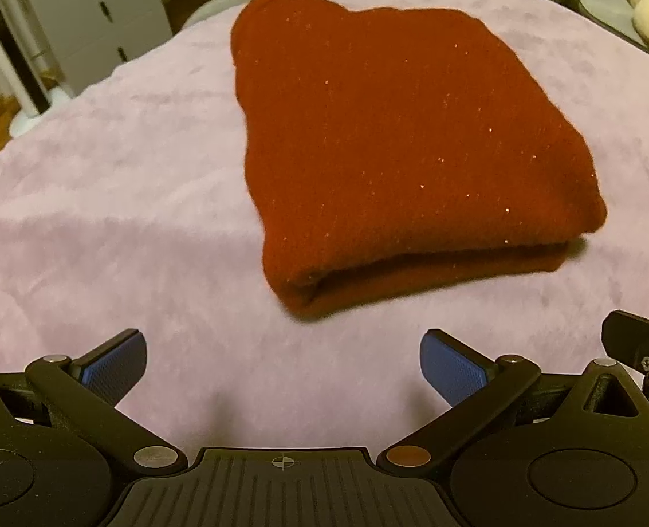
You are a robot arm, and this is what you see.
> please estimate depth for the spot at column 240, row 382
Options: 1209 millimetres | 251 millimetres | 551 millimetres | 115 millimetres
251 millimetres
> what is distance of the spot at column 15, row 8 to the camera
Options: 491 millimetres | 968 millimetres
968 millimetres
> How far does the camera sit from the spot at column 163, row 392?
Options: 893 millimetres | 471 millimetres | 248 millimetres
248 millimetres
